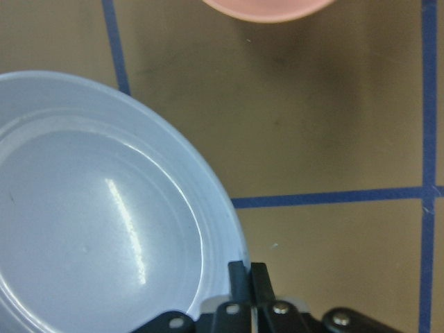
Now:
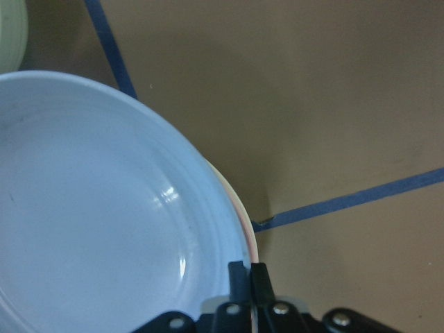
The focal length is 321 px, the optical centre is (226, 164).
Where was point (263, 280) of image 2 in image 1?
on the gripper
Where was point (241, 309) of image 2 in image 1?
on the gripper
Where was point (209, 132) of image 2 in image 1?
out of view
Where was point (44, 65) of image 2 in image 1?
out of view
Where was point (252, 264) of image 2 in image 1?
on the gripper
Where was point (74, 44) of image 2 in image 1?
out of view
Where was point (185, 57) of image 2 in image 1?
out of view
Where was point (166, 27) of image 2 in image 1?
out of view
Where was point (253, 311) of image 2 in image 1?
on the gripper
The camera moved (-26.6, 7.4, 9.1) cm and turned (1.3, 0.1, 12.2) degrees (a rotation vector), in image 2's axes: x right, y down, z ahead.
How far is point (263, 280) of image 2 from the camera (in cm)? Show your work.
Match in image 1: it moves with the camera, so can't triangulate
Estimated depth ≈ 13.7 cm
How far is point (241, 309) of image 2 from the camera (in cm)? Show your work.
Match in image 1: it moves with the camera, so can't triangulate
Estimated depth ≈ 11.3 cm
